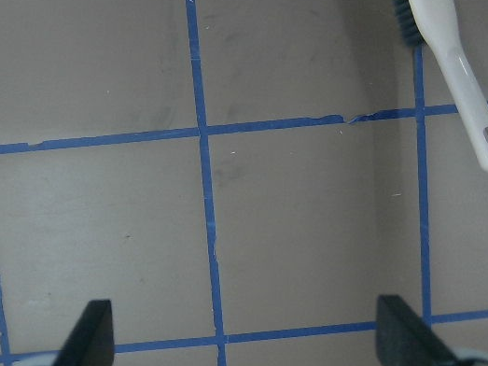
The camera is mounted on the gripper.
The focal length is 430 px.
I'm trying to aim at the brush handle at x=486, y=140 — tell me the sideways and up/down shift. Right by 24.0 cm and up by 4.5 cm.
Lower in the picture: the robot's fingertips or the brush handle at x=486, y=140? The robot's fingertips.
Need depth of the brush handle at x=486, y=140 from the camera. About 39.3 cm.
